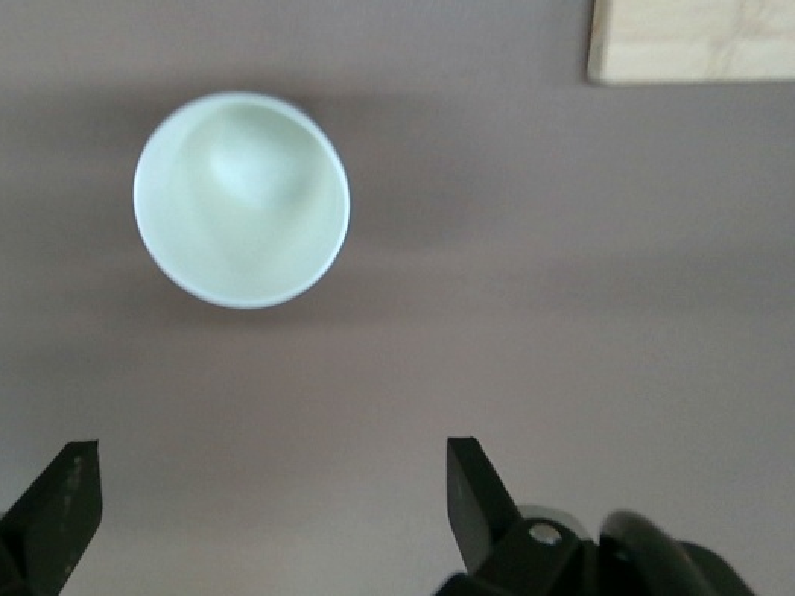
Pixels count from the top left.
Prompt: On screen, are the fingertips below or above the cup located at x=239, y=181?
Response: Below

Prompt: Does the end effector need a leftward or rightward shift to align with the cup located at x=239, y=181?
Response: Left

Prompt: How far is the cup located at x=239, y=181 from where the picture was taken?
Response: About 27.5 centimetres

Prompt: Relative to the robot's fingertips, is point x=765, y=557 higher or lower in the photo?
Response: Lower

